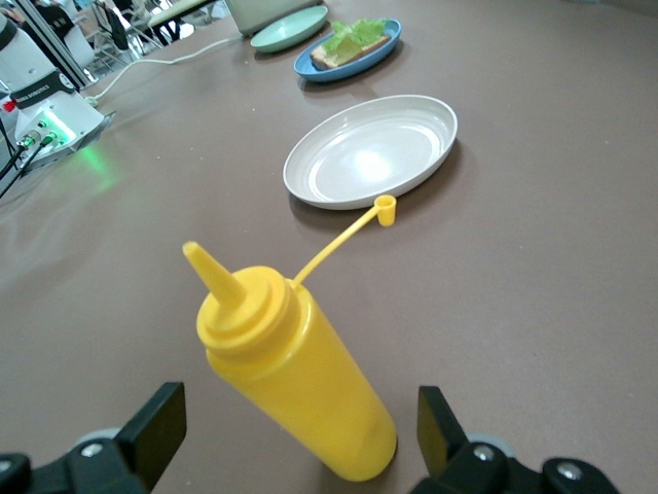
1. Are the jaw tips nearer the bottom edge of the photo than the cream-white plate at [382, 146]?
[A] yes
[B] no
A
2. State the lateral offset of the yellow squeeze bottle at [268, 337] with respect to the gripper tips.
1.1 cm to the left
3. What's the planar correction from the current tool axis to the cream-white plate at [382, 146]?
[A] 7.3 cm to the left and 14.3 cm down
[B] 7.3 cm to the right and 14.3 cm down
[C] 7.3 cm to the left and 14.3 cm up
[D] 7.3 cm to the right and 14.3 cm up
D
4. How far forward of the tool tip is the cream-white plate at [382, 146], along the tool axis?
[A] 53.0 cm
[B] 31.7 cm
B
